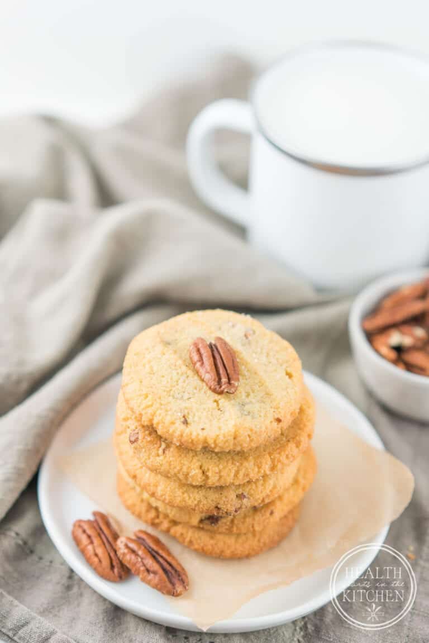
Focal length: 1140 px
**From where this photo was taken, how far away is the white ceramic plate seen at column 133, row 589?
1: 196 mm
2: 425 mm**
2

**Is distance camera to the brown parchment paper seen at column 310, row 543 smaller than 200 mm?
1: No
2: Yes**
1

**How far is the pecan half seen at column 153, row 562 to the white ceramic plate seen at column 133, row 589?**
12 mm.

